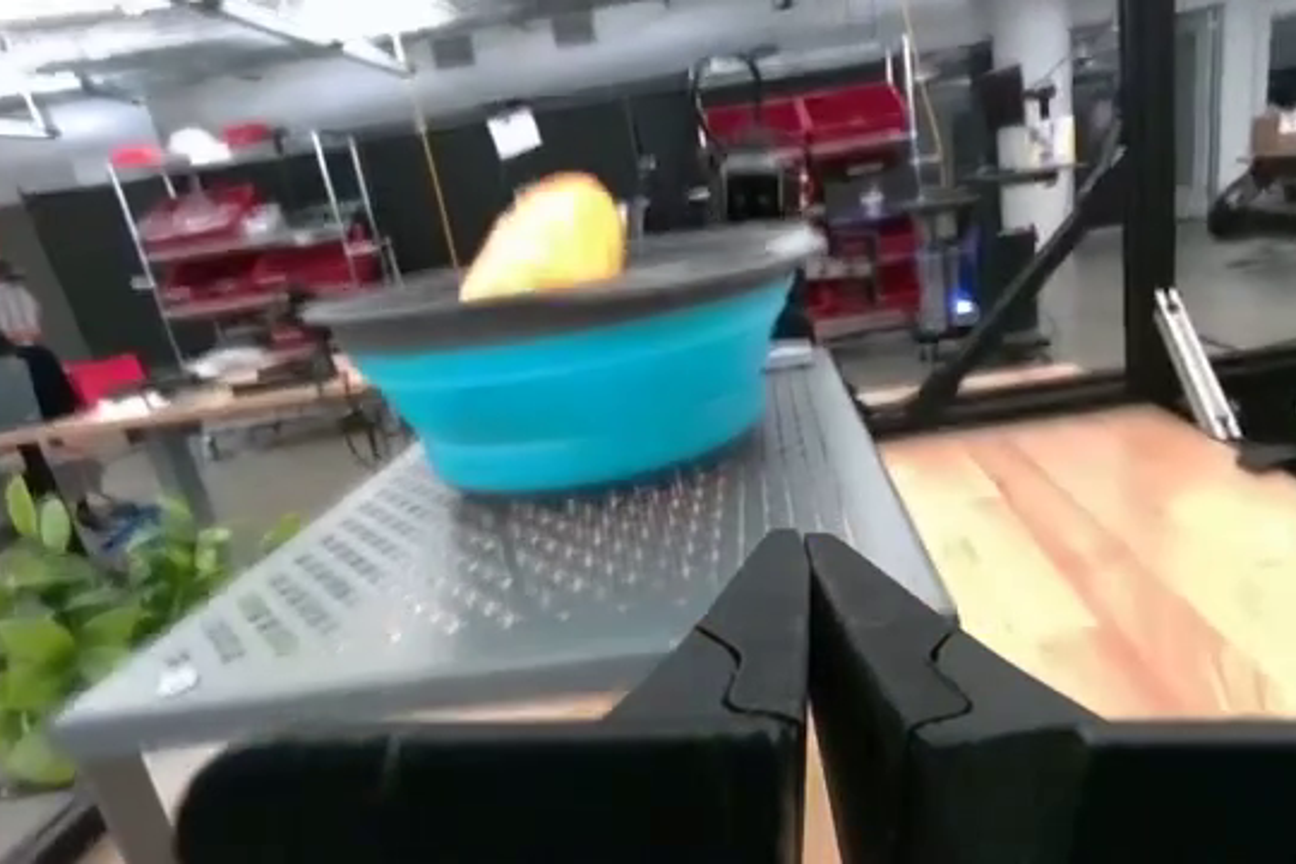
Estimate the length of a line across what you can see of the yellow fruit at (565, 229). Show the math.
Real size ≈ 5.5 cm
Edges: (485, 241), (623, 221)
Apparent size = √((623 - 485)² + (241 - 221)²) = 139 px
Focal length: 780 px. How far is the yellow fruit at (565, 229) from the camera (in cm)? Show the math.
Distance from the camera = focal length · real size / apparent size = 780 · 5.5 / 139 = 30.9 cm
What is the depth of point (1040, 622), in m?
0.44
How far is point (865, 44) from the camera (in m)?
4.79
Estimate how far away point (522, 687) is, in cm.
19.0
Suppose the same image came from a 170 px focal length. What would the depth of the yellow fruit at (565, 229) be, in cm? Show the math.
Distance from the camera = focal length · real size / apparent size = 170 · 5.5 / 139 = 6.7 cm
